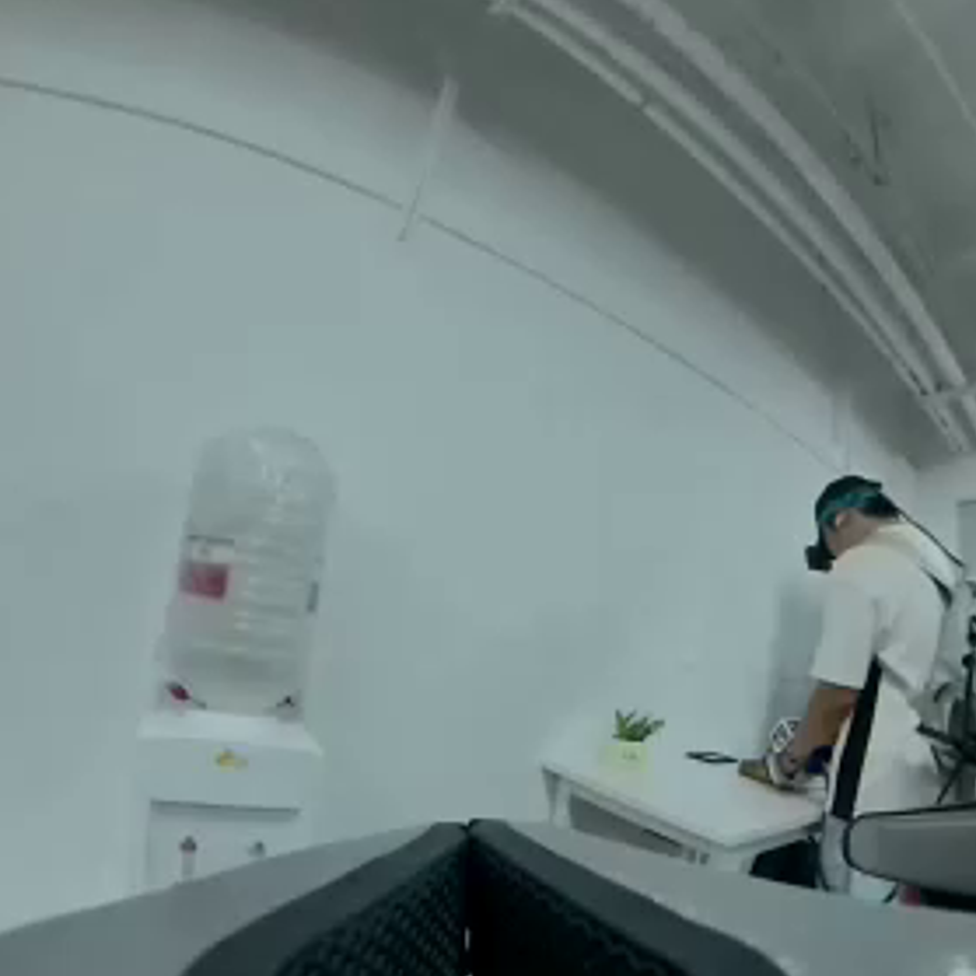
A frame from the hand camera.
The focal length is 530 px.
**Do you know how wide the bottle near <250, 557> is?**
roughly 24.1 centimeters

